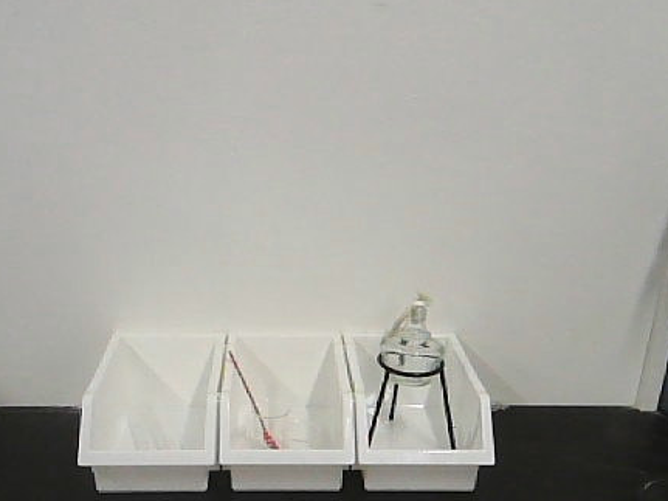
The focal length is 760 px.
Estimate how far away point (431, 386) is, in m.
1.06
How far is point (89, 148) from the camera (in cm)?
94.4
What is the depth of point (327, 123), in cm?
93.0
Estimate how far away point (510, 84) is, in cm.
92.1
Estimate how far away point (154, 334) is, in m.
1.04
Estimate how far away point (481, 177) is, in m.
0.96
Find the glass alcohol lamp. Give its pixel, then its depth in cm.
(409, 349), 93.0 cm
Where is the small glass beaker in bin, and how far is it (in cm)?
(275, 425), 99.8 cm
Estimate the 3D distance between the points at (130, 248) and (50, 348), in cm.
18.6
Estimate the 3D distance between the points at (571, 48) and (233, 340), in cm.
54.9
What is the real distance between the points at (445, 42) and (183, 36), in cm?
30.8
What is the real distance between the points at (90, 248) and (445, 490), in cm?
54.1
